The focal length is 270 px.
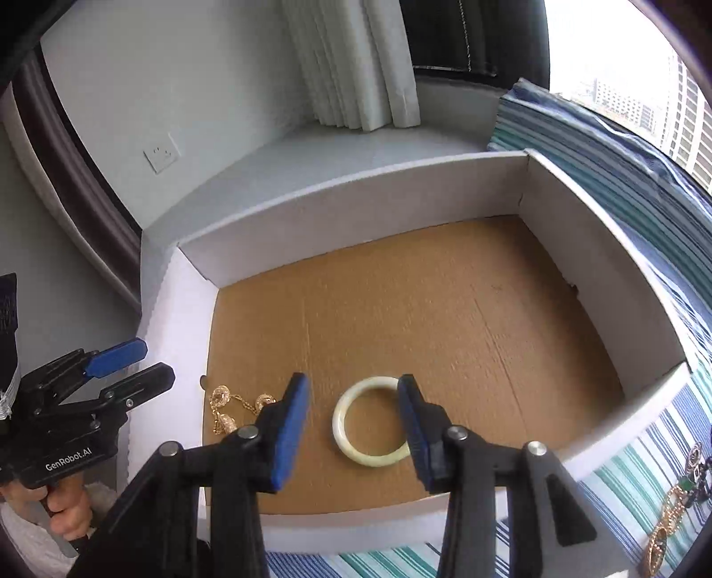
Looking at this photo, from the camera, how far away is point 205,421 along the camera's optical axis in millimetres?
251

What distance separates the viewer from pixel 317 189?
0.268 m

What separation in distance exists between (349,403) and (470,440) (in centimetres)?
16.9

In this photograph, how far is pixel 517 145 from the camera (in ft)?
1.281

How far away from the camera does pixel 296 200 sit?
0.893ft

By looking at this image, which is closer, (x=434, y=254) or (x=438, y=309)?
(x=438, y=309)

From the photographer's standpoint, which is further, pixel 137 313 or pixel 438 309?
pixel 137 313

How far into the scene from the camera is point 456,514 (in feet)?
0.154

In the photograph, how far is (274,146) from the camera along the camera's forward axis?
68.0 cm

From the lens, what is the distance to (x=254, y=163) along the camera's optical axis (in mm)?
636

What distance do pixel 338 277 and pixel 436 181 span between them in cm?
16.0

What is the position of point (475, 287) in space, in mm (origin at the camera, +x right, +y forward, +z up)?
(132, 273, 21)

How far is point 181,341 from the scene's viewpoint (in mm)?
257

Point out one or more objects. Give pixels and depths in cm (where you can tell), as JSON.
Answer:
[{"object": "striped cloth", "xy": [641, 463]}, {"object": "white cardboard box", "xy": [356, 196], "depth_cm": 28.1}, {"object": "pale jade bangle", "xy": [372, 420]}]

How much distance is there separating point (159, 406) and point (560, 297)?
1.396ft

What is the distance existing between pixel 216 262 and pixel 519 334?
14.14 inches

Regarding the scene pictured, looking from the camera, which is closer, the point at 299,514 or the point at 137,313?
the point at 299,514

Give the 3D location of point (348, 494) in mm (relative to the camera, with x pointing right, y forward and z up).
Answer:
(-3, 188, -155)
